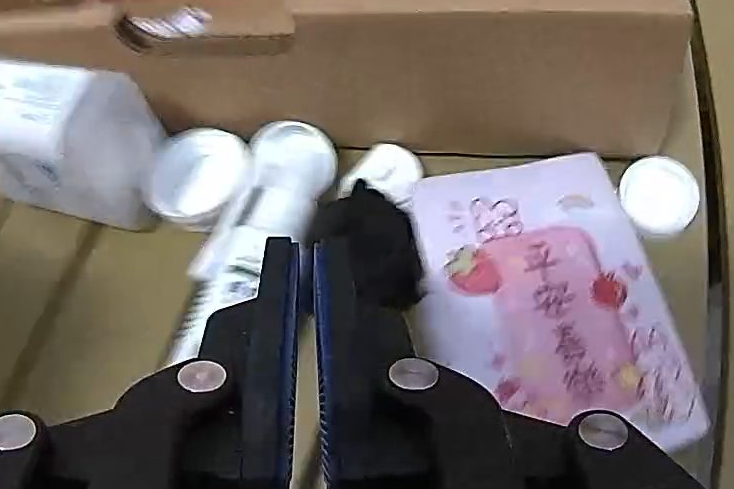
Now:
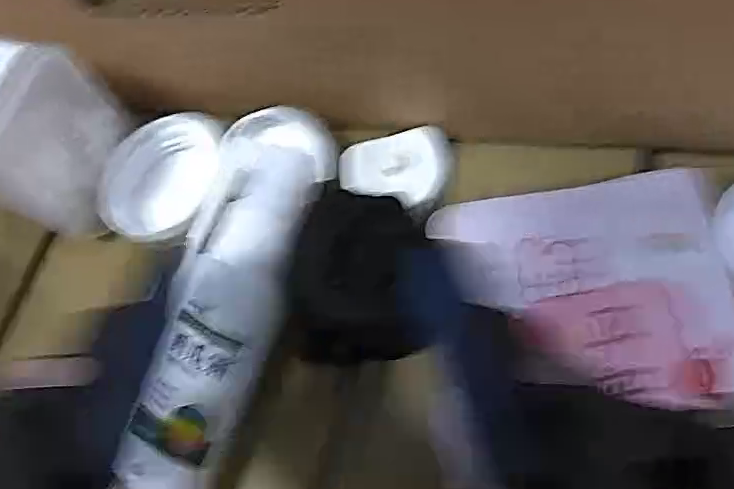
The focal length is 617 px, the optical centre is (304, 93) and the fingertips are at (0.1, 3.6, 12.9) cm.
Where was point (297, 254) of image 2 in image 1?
[317, 222]
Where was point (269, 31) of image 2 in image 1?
[280, 68]
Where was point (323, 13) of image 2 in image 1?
[322, 55]
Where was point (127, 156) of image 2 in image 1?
[166, 161]
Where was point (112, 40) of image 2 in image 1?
[153, 72]
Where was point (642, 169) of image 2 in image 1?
[565, 160]
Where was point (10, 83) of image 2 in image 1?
[88, 98]
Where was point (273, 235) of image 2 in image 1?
[298, 209]
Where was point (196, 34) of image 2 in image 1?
[218, 70]
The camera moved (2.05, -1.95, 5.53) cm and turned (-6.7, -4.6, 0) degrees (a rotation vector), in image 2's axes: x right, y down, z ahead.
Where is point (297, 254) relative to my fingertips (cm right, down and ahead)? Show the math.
In image 1: (317, 222)
Lens distortion: small
Without the rotation = (317, 222) rotated by (6.7, 4.6, 0) degrees = (366, 149)
Shift in y = 149 − 254 = -105 px
Pixels from centre = 149 − 93 = 56 px
Depth = (focal length × move down − pixels from centre × move ahead) ÷ shift = (617 × (-1.95) − 56 × 5.53) ÷ (-105) = (-1203.15 − 309.68) ÷ (-105) = -1512.83 ÷ (-105) = 14.4 cm
Right of the camera = (x − centre x) × depth ÷ focal length = (297 − 304) × 14.4 ÷ 617 = -0.2 cm
Down from the camera = (y − centre y) × depth ÷ focal length = (254 − 93) × 14.4 ÷ 617 = 3.8 cm
From the fingertips = (right, down, depth) − fingertips = (-0.2, 3.8, 14.4) − (0.1, 3.6, 12.9) = (-0.3, 0.2, 1.5) cm
Would closing now pinch that exact spot? maybe
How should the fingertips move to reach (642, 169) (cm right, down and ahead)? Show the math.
In image 1: (565, 160)
Lens distortion: noticeable, but triangulation still works here
Without the rotation = (565, 160) rotated by (6.7, 4.6, 0) degrees = (624, 89)
Shift in y = 89 − 169 = -80 px
Pixels from centre = 89 − 93 = -4 px
Depth = (focal length × move down − pixels from centre × move ahead) ÷ shift = (617 × (-1.95) − (-4) × 5.53) ÷ (-80) = (-1203.15 − (-22.12)) ÷ (-80) = -1181.03 ÷ (-80) = 14.8 cm
Right of the camera ≈ 9.1 cm
Down from the camera ≈ 2.0 cm
From the fingertips = (right, down, depth) − fingertips = (9.1, 2.0, 14.8) − (0.1, 3.6, 12.9) = (9.0, -1.6, 1.9) cm
Would closing now pinch that exact spot? no
